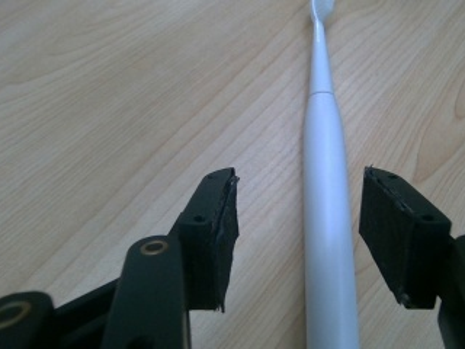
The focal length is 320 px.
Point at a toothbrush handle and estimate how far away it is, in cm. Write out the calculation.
Location: (326, 218)
Edges: (304, 175), (346, 174)
Size in pixels = √((346 - 304)² + (175 - 174)²) = 42 px
Actual size ≈ 2.3 cm
Distance = focal length × actual size / size in pixels = 320 × 2.3 / 42 = 17.5 cm
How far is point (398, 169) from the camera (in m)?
0.193
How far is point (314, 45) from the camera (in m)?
0.210
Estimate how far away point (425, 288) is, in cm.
7.6
